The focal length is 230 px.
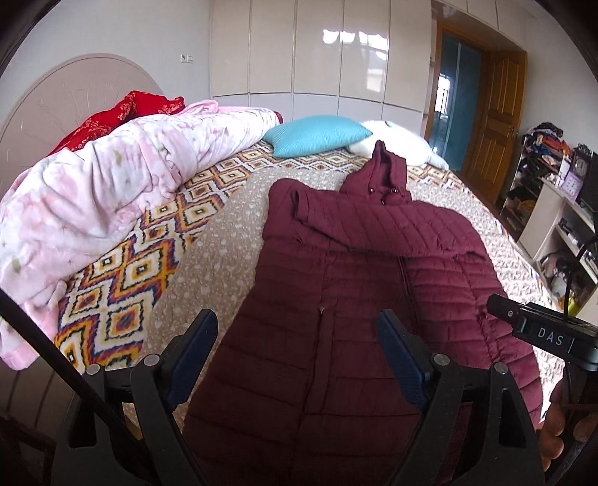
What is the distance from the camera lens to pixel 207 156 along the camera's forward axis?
734mm

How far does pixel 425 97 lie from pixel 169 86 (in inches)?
89.77

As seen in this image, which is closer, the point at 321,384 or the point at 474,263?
the point at 321,384

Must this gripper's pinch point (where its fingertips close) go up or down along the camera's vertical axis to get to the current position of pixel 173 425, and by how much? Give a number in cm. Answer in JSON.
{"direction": "down", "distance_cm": 1.8}

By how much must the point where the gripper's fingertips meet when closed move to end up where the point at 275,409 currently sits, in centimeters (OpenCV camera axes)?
(-2.3, 13.3, 6.7)

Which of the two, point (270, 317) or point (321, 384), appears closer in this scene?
point (321, 384)

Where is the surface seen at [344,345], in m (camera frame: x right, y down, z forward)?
(0.060, 0.123, 0.272)

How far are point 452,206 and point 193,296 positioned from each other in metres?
0.783

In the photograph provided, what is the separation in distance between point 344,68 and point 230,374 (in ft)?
7.578

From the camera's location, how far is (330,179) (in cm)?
72.6

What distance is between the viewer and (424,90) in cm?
156.6

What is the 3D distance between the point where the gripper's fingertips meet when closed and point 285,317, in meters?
0.181

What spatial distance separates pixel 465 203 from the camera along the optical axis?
67.0 centimetres

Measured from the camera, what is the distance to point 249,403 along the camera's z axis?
0.200 metres

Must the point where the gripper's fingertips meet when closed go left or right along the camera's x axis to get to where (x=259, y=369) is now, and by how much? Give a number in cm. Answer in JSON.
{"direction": "left", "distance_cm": 4.3}

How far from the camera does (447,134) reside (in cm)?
254.3

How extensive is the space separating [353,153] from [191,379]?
3.549 ft

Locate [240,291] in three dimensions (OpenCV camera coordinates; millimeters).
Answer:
(-90, 68, 357)

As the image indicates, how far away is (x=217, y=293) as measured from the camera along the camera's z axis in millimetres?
350

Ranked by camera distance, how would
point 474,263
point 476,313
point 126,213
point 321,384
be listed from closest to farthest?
1. point 321,384
2. point 476,313
3. point 474,263
4. point 126,213

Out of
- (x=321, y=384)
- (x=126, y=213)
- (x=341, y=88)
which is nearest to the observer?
(x=321, y=384)

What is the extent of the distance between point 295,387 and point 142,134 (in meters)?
0.703

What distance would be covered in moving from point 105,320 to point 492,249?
889mm

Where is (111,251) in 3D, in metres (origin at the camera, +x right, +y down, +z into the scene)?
(-0.441, 0.005, 0.415)

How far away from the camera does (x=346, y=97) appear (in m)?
1.783

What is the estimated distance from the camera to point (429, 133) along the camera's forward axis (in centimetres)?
241.1

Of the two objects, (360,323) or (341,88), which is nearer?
(360,323)
